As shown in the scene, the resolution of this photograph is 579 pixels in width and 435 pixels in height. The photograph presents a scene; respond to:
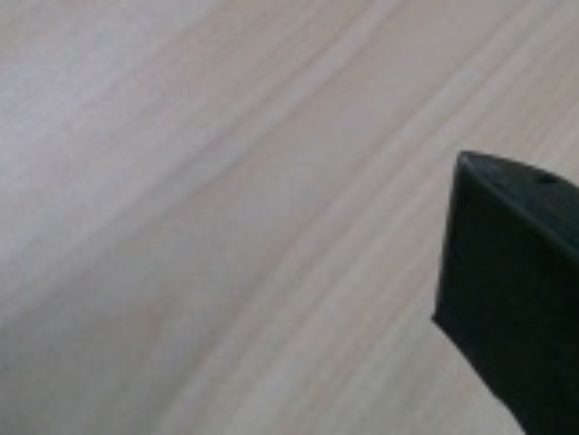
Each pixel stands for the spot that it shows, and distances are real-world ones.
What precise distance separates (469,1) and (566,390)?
12.5 cm

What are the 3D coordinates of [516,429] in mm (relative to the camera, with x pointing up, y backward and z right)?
(-37, -153, 38)

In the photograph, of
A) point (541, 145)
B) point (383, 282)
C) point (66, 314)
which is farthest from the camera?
point (541, 145)

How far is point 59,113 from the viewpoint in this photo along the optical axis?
14.3cm

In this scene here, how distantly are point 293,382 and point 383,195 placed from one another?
43 mm

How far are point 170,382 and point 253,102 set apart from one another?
5.9 cm

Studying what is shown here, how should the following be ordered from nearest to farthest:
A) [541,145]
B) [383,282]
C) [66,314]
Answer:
[66,314]
[383,282]
[541,145]

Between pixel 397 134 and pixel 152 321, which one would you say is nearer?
pixel 152 321

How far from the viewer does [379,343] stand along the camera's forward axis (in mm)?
150

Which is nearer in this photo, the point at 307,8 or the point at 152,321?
the point at 152,321

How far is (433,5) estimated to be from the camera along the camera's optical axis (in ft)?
0.61

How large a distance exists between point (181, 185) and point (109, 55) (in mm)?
31

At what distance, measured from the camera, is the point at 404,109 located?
0.565ft

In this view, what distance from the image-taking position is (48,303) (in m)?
0.13

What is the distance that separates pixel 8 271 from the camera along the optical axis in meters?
0.13

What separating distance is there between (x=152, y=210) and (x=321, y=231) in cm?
3.3

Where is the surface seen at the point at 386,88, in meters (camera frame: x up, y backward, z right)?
(0.028, -0.173, 0.019)

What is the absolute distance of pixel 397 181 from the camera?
16.5 cm

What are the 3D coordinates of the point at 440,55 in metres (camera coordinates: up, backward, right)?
(0.036, -0.182, 0.032)

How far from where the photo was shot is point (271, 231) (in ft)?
0.49

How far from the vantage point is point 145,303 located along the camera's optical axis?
13.6 cm
